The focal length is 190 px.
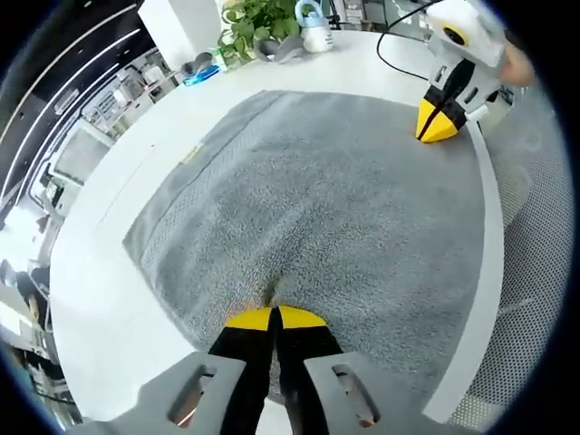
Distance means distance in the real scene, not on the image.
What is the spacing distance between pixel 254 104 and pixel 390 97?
22.6 centimetres

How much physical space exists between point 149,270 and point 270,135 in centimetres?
21.2

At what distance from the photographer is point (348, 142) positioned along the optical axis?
0.181 metres

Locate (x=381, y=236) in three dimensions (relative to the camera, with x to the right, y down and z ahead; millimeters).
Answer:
(72, 11, 126)

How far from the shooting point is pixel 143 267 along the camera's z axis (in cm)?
17.0

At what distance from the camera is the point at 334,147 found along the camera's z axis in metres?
0.182

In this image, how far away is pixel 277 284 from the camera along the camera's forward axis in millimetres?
128

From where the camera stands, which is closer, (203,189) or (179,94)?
(203,189)

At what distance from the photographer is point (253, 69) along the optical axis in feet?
1.466

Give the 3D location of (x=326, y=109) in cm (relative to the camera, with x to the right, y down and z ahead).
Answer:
(5.9, -15.2, 22.6)

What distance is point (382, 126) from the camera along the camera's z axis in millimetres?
185

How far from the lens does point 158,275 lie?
15.9 centimetres

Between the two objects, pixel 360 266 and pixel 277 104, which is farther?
pixel 277 104

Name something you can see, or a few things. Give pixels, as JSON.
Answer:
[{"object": "table", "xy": [100, 272]}]

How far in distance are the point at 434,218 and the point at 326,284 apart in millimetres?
103

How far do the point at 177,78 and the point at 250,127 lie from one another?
3.609m

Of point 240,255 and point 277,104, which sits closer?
point 240,255

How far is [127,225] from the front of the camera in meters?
0.220
